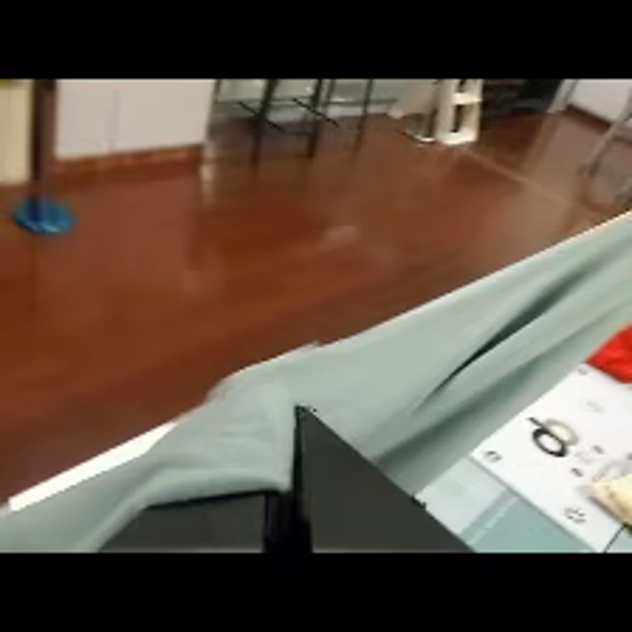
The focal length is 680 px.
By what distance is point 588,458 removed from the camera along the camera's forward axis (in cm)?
114.3

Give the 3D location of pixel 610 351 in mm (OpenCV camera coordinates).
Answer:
(679, 52, 1455)

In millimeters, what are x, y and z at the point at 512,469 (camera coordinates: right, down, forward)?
(343, 225, 1068)

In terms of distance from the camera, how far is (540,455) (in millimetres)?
1115

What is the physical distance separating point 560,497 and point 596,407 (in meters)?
0.306

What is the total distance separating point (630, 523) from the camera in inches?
40.96

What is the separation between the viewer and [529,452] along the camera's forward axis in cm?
111.3

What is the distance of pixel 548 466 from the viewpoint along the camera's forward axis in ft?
3.601

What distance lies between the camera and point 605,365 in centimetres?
141.1

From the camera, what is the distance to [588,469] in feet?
3.662

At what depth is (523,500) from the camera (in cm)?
101.9

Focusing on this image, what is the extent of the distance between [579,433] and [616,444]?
6.7cm

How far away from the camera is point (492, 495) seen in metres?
1.011

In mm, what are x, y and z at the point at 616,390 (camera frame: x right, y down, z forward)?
(641, 127, 1349)
